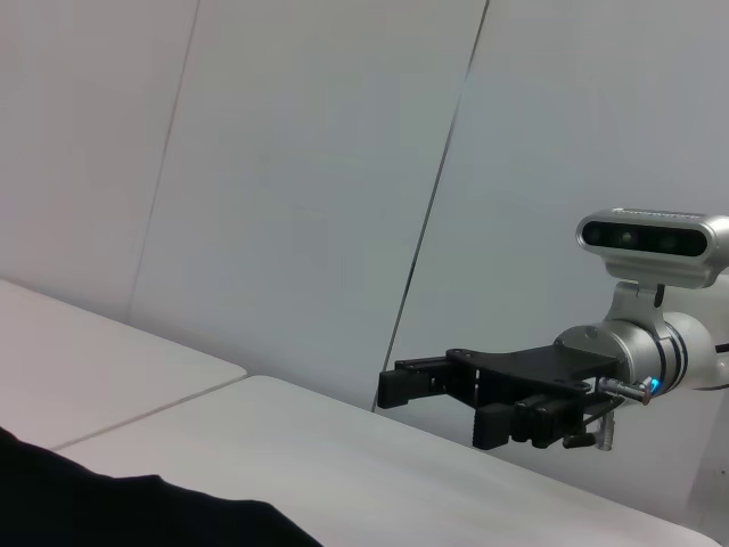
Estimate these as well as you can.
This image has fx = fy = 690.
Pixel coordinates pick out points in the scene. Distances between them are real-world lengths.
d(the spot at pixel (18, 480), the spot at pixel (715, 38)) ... 813 millimeters.
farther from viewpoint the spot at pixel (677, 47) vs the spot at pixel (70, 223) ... The spot at pixel (70, 223).
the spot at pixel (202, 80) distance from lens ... 921 millimeters.
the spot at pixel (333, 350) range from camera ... 912 millimeters.
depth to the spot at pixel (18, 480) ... 491 millimeters.
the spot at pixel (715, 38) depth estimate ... 783 millimeters.
